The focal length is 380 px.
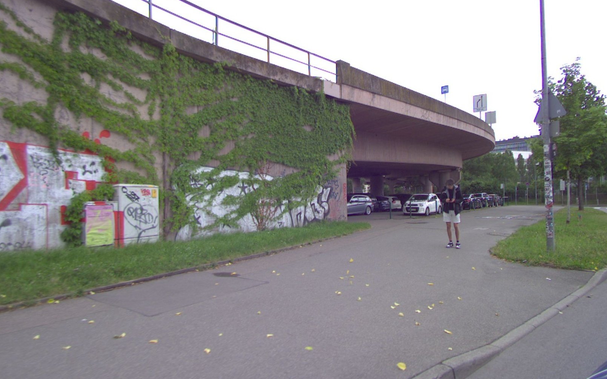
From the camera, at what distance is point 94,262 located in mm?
6392

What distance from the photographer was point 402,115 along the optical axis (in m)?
22.8

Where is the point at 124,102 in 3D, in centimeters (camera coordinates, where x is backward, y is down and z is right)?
(-922, -206, -443)

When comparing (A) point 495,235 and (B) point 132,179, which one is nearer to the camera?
(B) point 132,179

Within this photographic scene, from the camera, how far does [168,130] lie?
10.3 meters

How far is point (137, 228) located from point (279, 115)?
6896 mm

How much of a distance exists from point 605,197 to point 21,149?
7519 cm

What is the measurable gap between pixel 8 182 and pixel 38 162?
0.66 m

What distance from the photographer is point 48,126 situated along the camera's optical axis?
24.7ft

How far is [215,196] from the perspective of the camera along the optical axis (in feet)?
38.2

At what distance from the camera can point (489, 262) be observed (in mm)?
8187

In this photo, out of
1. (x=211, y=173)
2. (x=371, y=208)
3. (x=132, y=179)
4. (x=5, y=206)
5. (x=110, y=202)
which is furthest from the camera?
(x=371, y=208)

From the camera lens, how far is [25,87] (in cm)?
727

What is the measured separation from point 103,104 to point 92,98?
0.28m

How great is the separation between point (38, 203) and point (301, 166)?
367 inches

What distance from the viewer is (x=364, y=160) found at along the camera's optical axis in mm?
26759

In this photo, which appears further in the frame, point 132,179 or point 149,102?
point 149,102

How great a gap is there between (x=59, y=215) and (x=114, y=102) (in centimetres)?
283

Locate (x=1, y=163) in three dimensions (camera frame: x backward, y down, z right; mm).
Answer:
(-6842, -462, -5579)

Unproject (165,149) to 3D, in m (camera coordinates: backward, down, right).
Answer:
(-10.15, -1.06, -3.74)

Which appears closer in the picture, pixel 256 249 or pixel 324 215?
pixel 256 249

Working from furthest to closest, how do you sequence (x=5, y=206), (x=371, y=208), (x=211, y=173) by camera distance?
(x=371, y=208) → (x=211, y=173) → (x=5, y=206)

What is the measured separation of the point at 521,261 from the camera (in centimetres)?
816
